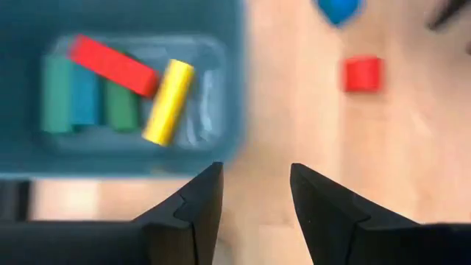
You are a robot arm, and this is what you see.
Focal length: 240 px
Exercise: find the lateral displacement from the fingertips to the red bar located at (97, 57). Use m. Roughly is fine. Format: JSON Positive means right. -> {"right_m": -0.13}
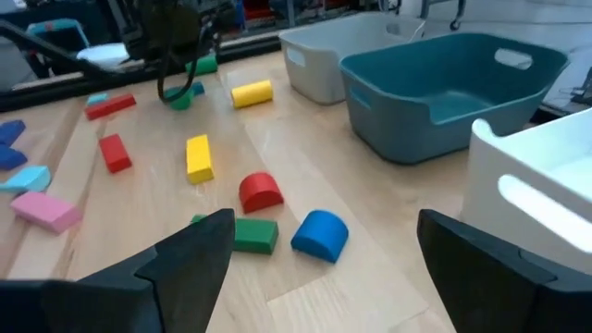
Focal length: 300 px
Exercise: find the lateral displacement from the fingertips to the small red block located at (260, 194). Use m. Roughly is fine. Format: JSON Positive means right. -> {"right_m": -0.04}
